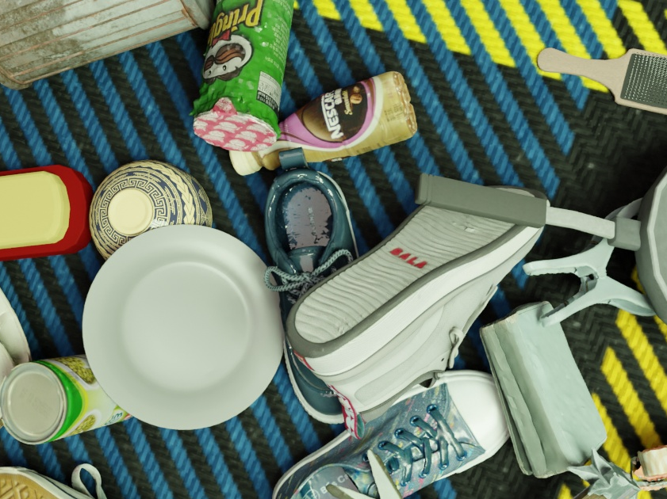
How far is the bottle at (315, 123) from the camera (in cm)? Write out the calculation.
Edge pixels: (230, 159), (410, 99)
Real size ≈ 16.8 cm
Size in pixels = sqrt((410 - 230)^2 + (159 - 99)^2) = 190 px
Focal length ≈ 730 px
Distance from the camera = focal length * real size / size in pixels = 730 * 16.8 / 190 = 64.5 cm
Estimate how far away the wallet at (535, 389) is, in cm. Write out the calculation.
Edge pixels: (515, 310), (567, 469)
Real size ≈ 13.6 cm
Size in pixels = sqrt((567 - 515)^2 + (469 - 310)^2) = 167 px
Distance from the camera = focal length * real size / size in pixels = 730 * 13.6 / 167 = 59.4 cm
